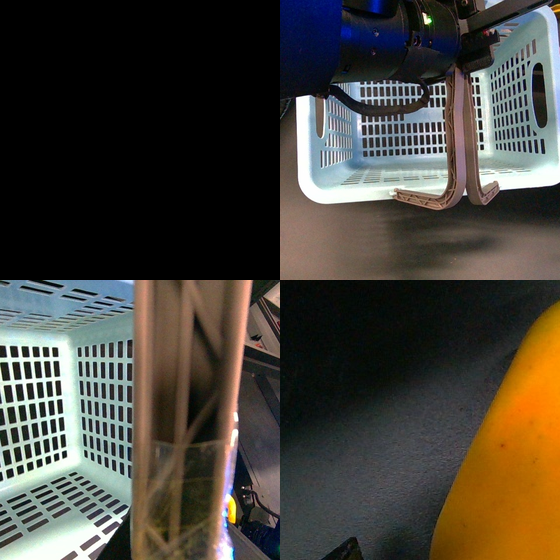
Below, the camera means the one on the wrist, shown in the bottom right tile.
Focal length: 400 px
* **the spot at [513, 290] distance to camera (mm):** 129
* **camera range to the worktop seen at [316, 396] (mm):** 133
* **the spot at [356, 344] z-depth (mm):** 134
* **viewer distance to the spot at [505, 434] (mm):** 78
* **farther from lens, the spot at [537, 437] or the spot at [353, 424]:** spot at [353, 424]
